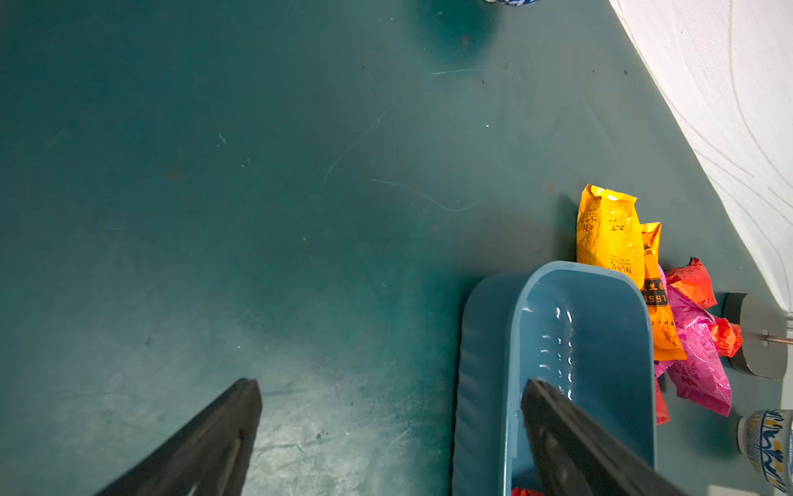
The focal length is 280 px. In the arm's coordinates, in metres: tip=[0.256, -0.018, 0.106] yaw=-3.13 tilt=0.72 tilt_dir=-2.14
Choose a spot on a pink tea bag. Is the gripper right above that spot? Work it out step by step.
Pink tea bag: at (698, 376)
Spot straight below the gripper: (329, 339)
Offset right in the picture ≈ 0.402 m
Offset up in the picture ≈ -0.067 m
Picture right, in the arm's axes = (cos(yaw), sin(yaw)) = (cos(-3.13), sin(-3.13)) = (-1.000, -0.012)
Picture up, in the arm's axes = (-sin(yaw), cos(yaw)) = (0.012, -1.000)
Move = offset right · picture right + offset up · picture up = 0.402 · (-1.000, -0.012) + (-0.067) · (0.012, -1.000) = (-0.403, 0.062) m
New position = tip + move = (0.256, -0.018) + (-0.403, 0.062) = (-0.147, 0.044) m
Length of the move = √((-0.403)² + 0.062²) = 0.408 m
Lined up (within 0.02 m)? 0.408 ≥ 0.02, so no
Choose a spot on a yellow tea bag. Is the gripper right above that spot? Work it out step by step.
Yellow tea bag: at (609, 243)
Spot straight below the gripper: (329, 339)
Offset right in the picture ≈ 0.260 m
Offset up in the picture ≈ 0.067 m
Picture right, in the arm's axes = (cos(yaw), sin(yaw)) = (cos(-3.13), sin(-3.13)) = (-1.000, -0.012)
Picture up, in the arm's axes = (-sin(yaw), cos(yaw)) = (0.012, -1.000)
Move = offset right · picture right + offset up · picture up = 0.260 · (-1.000, -0.012) + 0.067 · (0.012, -1.000) = (-0.259, -0.070) m
New position = tip + move = (0.256, -0.018) + (-0.259, -0.070) = (-0.003, -0.088) m
Length of the move = √((-0.259)² + (-0.070)²) = 0.268 m
Lined up (within 0.02 m)? 0.268 ≥ 0.02, so no
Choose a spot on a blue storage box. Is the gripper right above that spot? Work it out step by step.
Blue storage box: at (557, 324)
Spot straight below the gripper: (329, 339)
Offset right in the picture ≈ 0.217 m
Offset up in the picture ≈ -0.006 m (measured parallel to the ground, though from here the point appears above the landing spot)
Picture right, in the arm's axes = (cos(yaw), sin(yaw)) = (cos(-3.13), sin(-3.13)) = (-1.000, -0.012)
Picture up, in the arm's axes = (-sin(yaw), cos(yaw)) = (0.012, -1.000)
Move = offset right · picture right + offset up · picture up = 0.217 · (-1.000, -0.012) + (-0.006) · (0.012, -1.000) = (-0.217, 0.003) m
New position = tip + move = (0.256, -0.018) + (-0.217, 0.003) = (0.039, -0.015) m
Length of the move = √((-0.217)² + 0.003²) = 0.217 m
Lined up (within 0.02 m)? 0.217 ≥ 0.02, so no
